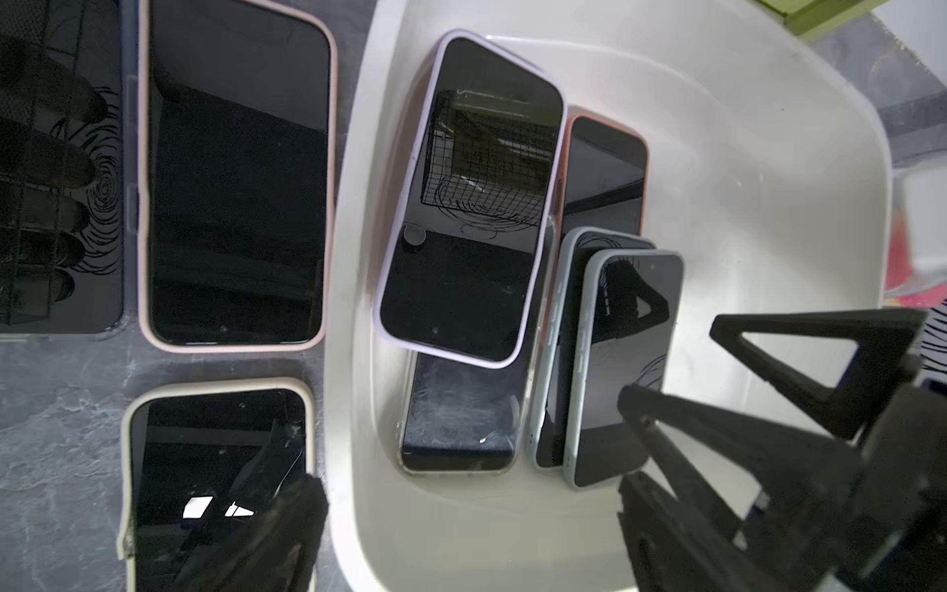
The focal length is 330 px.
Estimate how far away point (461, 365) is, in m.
0.18
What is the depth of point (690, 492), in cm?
13.4
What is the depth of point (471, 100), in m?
0.17
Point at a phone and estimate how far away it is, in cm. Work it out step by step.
Position in the image: (461, 257)
Opposite edges: (440, 356), (510, 53)
Apparent size = √((510 − 440)² + (356 − 53)²) = 311 px
Physical size ≈ 15.2 cm
Distance = focal length × physical size / apparent size = 330 × 15.2 / 311 = 16.1 cm
